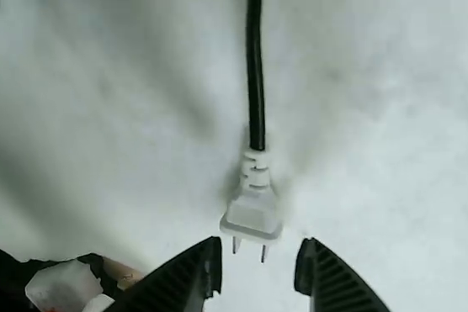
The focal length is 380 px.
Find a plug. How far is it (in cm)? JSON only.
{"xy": [252, 218], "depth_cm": 13.4}
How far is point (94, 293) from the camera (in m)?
0.22
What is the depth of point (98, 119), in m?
0.14
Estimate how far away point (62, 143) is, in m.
0.15
